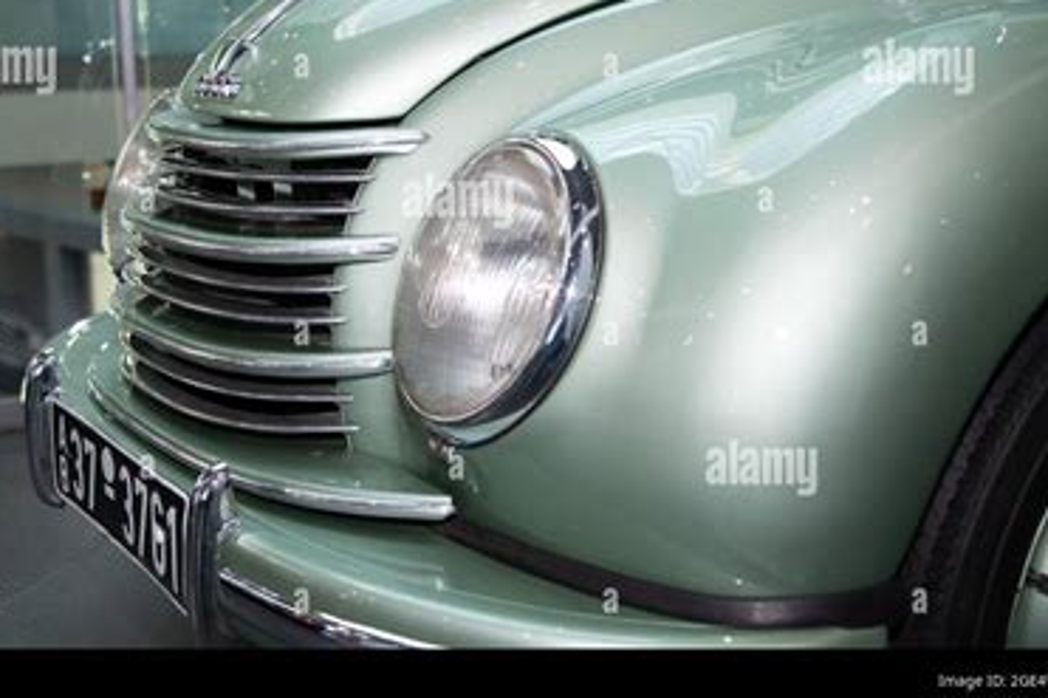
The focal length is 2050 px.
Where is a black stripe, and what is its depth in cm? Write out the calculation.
Position in the image: (687, 600)
Edges: (439, 527), (891, 623)
Size in the image = sqrt((891 - 439)^2 + (623 - 527)^2) = 462 px
True size: about 36.6 cm
Depth = focal length * true size / size in the image = 2050 * 36.6 / 462 = 162.4 cm
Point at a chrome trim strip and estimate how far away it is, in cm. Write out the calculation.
Position in the image: (286, 487)
Edges: (91, 397), (442, 521)
Size in the image = sqrt((442 - 91)^2 + (521 - 397)^2) = 372 px
True size: about 31.2 cm
Depth = focal length * true size / size in the image = 2050 * 31.2 / 372 = 171.9 cm
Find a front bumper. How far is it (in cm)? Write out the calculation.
Position in the image: (346, 555)
Edges: (32, 453), (879, 640)
Size in the image = sqrt((879 - 32)^2 + (640 - 453)^2) = 867 px
True size: about 71.2 cm
Depth = focal length * true size / size in the image = 2050 * 71.2 / 867 = 168.4 cm
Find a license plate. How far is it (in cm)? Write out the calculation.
Position in the image: (122, 501)
Edges: (55, 408), (185, 608)
Size in the image = sqrt((185 - 55)^2 + (608 - 408)^2) = 239 px
True size: about 22.6 cm
Depth = focal length * true size / size in the image = 2050 * 22.6 / 239 = 193.8 cm
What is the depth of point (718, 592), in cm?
160.8
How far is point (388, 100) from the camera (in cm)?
185.8
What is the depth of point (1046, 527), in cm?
170.8
